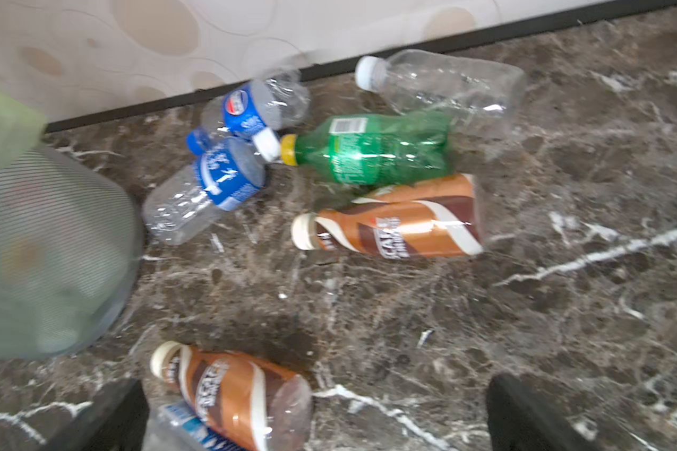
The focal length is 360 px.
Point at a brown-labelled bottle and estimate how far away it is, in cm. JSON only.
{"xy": [250, 399], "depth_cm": 26.3}
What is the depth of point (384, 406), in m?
0.285
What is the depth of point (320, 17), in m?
0.413
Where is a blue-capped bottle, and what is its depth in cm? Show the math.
Location: (261, 107)
Edges: (234, 89), (268, 161)
Apparent size = √((268 - 234)² + (161 - 89)²) = 80 px
Physical size ≈ 8.7 cm
Distance = focal length × physical size / apparent size = 360 × 8.7 / 80 = 39.1 cm
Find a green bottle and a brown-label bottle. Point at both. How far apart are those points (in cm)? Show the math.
Green bottle: at (375, 149), depth ≈ 30.5 cm
Brown-label bottle: at (420, 220), depth ≈ 26.4 cm
Offset across the image ≈ 6.0 cm
Depth offset = 30.5 - 26.4 = 4.1 cm
Distance = √(offset across the image² + depth offset²) = √(6.0² + 4.1²) = 7.3 cm
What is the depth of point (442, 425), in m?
0.266
